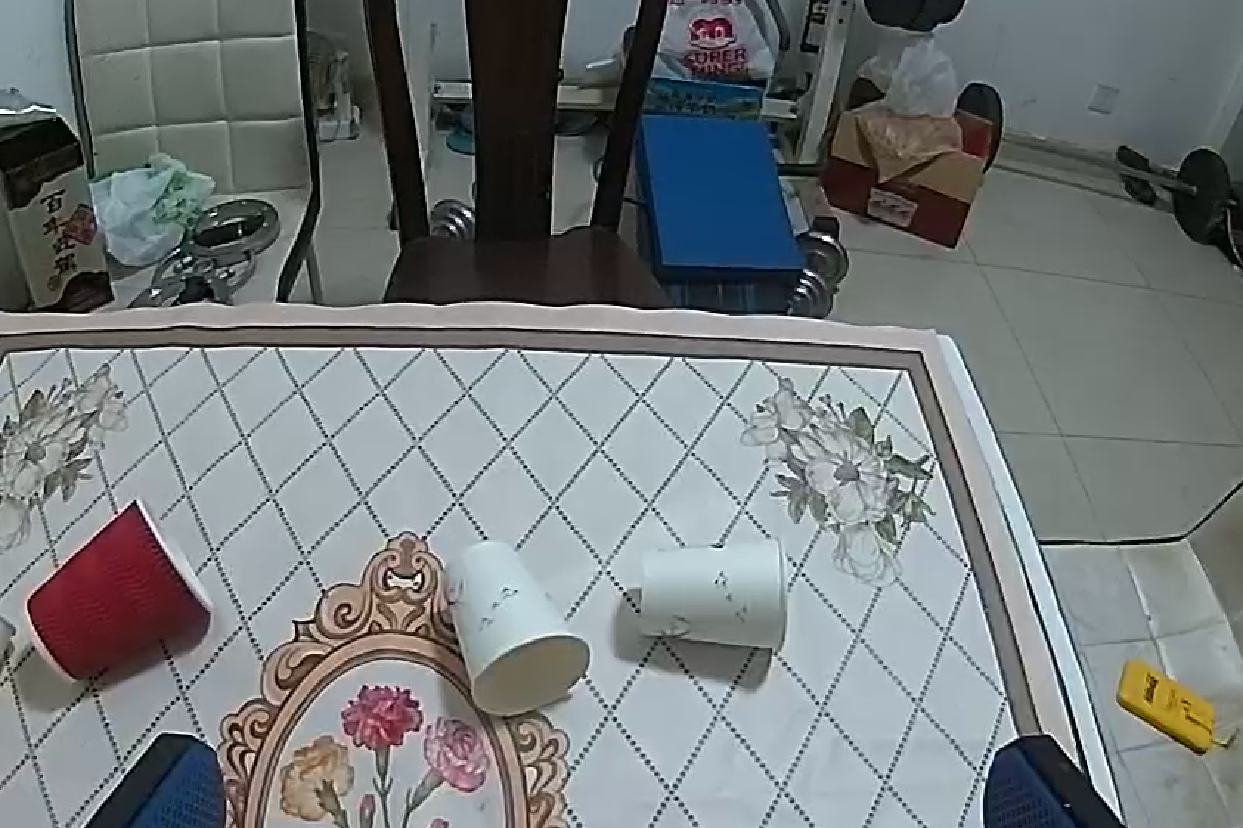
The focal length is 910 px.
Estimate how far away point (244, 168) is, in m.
1.378
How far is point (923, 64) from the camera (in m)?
1.962
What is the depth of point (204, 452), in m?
0.662
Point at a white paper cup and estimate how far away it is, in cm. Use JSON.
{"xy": [524, 654], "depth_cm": 51.4}
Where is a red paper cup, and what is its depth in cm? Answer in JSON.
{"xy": [123, 595], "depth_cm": 50.5}
